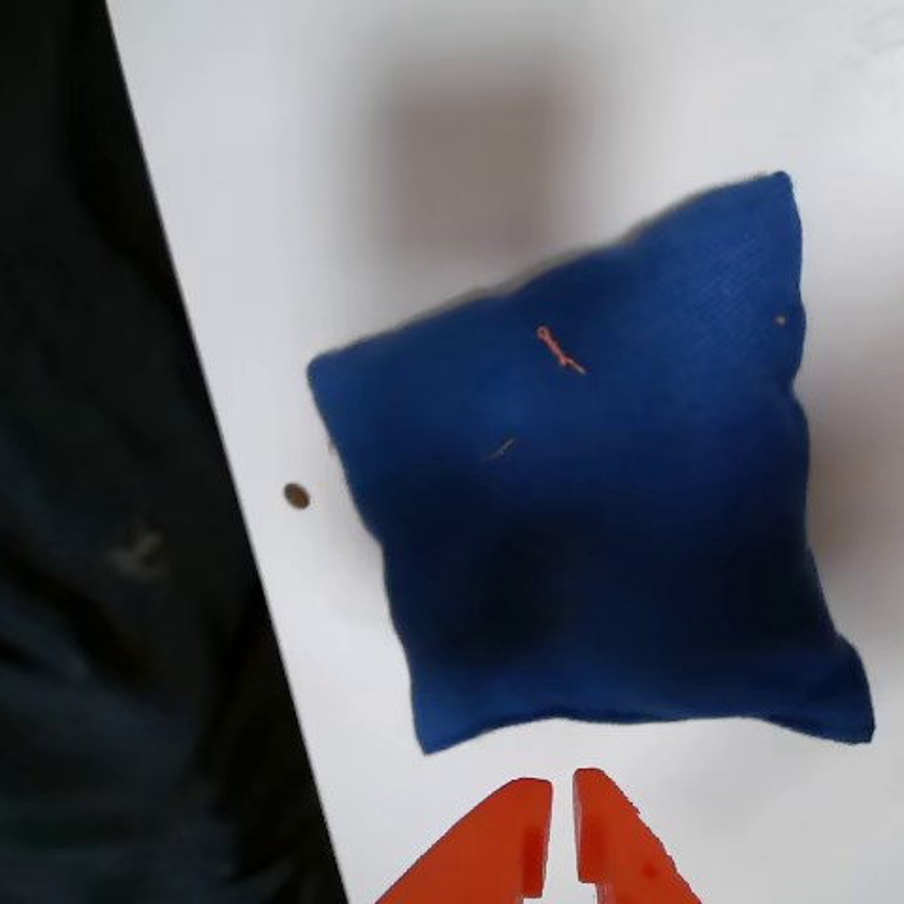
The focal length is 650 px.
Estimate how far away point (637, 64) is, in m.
0.11
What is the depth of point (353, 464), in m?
0.16
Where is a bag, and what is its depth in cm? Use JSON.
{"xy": [597, 490], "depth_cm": 14.0}
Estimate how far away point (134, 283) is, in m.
0.22
